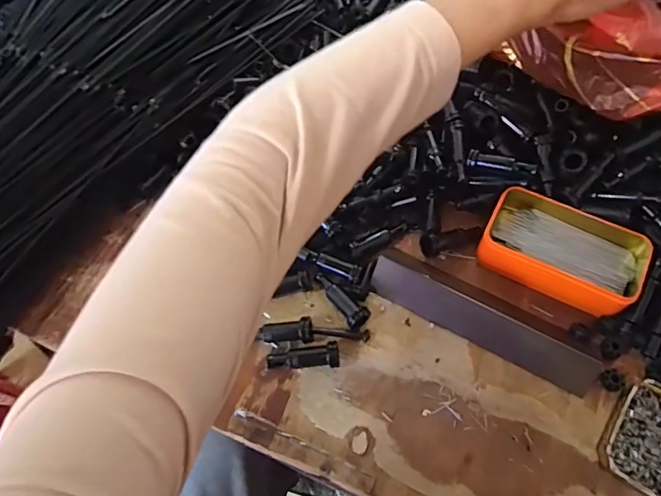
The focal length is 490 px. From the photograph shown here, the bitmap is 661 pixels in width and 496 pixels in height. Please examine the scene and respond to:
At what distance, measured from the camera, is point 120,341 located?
8.48 inches

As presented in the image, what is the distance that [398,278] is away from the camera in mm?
478

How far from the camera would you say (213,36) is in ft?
1.735

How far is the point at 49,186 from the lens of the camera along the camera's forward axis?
47.5cm

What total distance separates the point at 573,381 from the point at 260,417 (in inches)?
11.22

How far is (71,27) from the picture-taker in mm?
505

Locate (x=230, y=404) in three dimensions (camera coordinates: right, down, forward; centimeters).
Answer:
(-9.0, 14.2, 44.6)

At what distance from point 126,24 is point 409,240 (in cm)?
36.4

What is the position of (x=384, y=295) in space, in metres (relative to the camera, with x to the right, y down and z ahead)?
(0.054, 0.047, 0.480)

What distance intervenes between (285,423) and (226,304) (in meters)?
0.243

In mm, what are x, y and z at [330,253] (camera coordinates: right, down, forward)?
(1, 5, 494)

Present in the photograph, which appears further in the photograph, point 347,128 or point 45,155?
point 45,155

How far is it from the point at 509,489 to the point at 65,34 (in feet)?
1.952

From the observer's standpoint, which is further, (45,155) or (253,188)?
(45,155)

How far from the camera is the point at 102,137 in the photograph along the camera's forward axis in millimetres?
490

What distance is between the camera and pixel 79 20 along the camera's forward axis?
50.8 cm

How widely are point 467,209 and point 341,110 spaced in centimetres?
26.1

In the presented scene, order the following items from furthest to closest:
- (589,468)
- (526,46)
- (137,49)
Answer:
1. (137,49)
2. (526,46)
3. (589,468)

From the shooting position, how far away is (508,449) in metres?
0.415

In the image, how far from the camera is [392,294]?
48.0cm

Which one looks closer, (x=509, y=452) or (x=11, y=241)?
(x=509, y=452)

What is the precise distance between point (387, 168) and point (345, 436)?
258 millimetres

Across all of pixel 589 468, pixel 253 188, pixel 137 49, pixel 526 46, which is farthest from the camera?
pixel 137 49
